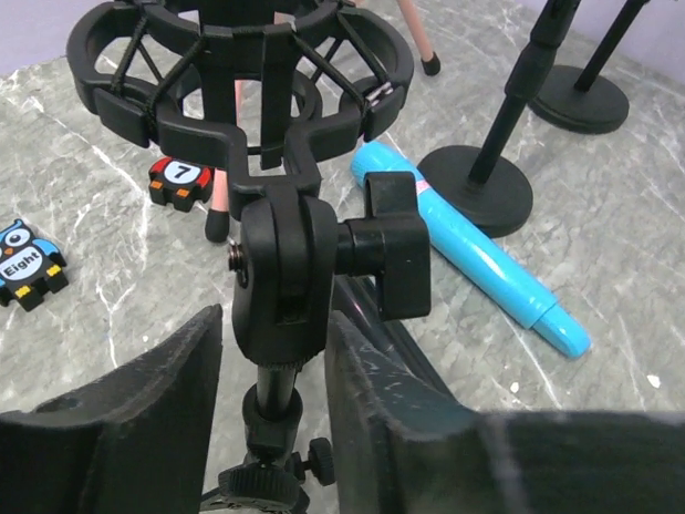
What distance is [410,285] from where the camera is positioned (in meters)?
0.093

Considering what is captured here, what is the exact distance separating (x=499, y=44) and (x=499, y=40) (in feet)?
0.043

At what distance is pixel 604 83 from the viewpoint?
588mm

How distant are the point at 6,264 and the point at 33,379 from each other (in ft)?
0.299

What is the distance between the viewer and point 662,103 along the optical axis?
0.609m

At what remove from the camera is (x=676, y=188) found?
20.10 inches

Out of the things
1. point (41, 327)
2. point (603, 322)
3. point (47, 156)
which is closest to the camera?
point (41, 327)

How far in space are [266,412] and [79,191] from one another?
0.350m

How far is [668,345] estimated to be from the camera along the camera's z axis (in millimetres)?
390

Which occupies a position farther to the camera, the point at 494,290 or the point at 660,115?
the point at 660,115

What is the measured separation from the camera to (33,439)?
0.131 ft

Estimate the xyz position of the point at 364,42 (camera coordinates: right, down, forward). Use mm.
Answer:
(6, -65, 147)

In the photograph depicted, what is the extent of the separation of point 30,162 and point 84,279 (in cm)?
15.4

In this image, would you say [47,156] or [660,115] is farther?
[660,115]

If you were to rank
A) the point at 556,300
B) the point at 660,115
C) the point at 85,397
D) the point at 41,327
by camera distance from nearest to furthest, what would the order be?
the point at 85,397 → the point at 41,327 → the point at 556,300 → the point at 660,115

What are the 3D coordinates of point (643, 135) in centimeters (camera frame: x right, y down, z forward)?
(33.1, -13.4, 56.3)

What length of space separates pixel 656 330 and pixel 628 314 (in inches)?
0.89

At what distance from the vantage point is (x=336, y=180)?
453 millimetres

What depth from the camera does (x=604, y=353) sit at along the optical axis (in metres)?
0.377

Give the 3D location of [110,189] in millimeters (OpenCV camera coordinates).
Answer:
(-207, -60, 407)

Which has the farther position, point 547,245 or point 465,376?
point 547,245

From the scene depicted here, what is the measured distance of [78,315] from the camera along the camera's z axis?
1.082ft

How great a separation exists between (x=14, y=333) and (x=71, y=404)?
1.019 feet
